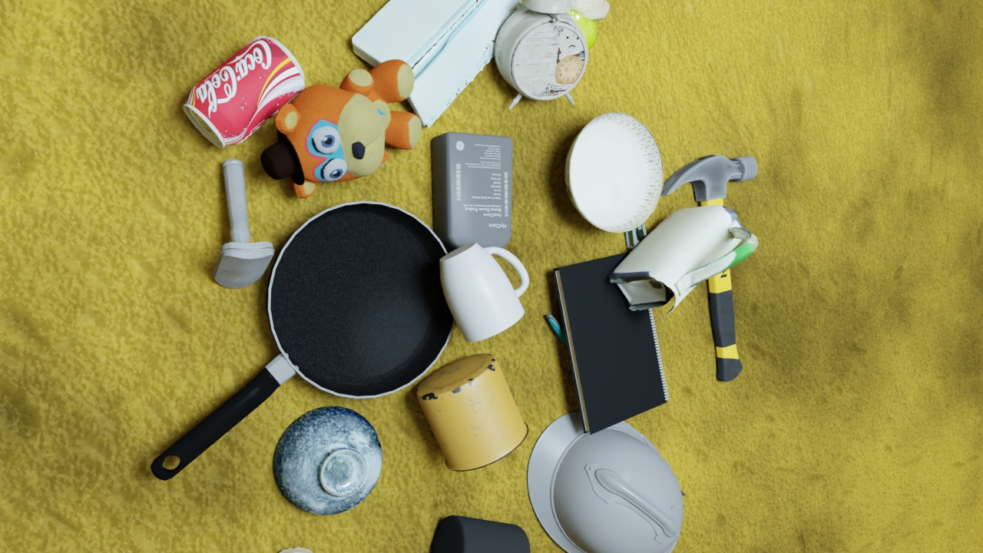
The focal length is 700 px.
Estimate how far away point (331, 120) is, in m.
0.657
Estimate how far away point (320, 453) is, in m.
0.697
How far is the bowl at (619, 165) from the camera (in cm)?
87.7
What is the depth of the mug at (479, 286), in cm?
75.8
